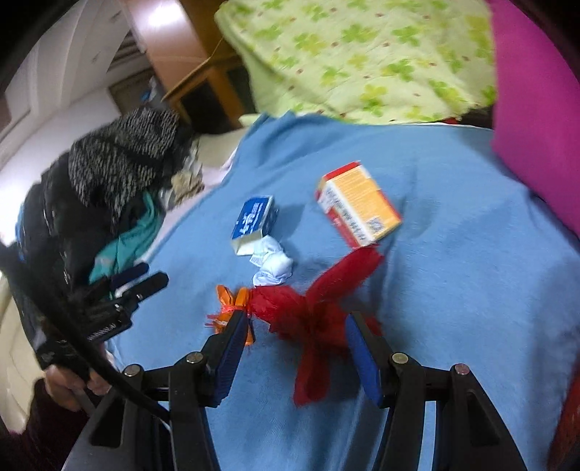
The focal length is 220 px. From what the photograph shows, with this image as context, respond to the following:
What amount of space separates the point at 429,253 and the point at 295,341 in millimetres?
161

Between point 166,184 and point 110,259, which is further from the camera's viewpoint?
point 166,184

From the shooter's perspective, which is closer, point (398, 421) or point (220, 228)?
point (398, 421)

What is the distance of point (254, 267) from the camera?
0.30 m

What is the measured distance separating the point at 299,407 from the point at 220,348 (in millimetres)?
116

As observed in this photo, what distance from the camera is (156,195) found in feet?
2.16

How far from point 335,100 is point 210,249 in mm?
642

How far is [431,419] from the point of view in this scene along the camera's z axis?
0.351 feet

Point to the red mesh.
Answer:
[308, 312]

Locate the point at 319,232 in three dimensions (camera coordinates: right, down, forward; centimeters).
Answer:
(3.4, -3.0, 28.9)

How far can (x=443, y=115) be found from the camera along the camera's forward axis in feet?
1.55

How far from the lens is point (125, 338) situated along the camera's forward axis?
1.032ft

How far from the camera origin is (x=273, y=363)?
0.19 m

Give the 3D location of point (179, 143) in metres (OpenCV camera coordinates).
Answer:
(-0.479, -0.471, 0.759)

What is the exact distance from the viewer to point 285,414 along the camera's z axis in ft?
0.50

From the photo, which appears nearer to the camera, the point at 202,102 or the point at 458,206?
the point at 458,206

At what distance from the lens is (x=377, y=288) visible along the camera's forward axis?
7.78 inches

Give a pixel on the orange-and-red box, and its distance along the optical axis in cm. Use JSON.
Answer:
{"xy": [357, 205], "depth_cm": 20.0}

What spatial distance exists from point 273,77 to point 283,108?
16.6 cm
